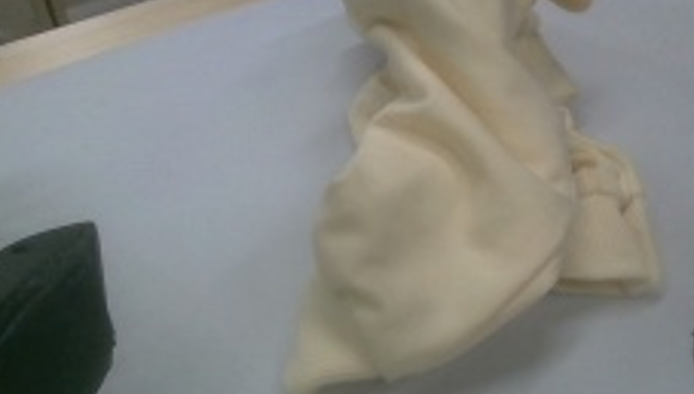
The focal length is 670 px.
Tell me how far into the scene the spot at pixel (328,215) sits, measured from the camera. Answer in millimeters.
I'd say 216mm.
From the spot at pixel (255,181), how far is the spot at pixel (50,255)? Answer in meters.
Roughly 0.23m.
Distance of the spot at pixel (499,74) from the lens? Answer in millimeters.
Its depth is about 248mm.
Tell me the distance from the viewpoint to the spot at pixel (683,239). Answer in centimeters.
Around 28cm.
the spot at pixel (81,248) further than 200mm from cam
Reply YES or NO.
NO
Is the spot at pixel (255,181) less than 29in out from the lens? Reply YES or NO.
YES
